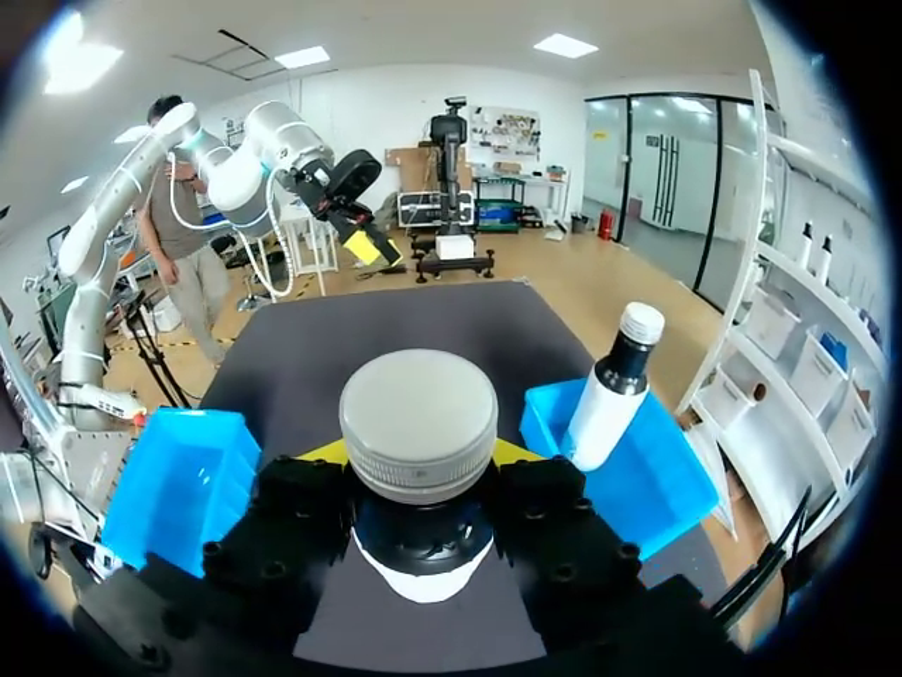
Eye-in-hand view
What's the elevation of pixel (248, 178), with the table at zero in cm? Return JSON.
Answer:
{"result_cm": 31.3}
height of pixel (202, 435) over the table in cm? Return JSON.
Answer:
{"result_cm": 3.3}
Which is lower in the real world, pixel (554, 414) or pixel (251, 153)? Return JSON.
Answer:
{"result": "pixel (554, 414)"}
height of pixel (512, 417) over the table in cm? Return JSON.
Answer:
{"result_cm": 0.0}
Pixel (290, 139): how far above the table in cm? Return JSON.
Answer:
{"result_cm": 36.0}
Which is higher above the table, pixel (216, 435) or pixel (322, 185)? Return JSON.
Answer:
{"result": "pixel (322, 185)"}
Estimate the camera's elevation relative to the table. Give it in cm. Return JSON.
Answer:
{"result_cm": 30.7}
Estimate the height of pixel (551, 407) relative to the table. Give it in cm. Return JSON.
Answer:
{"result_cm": 4.2}
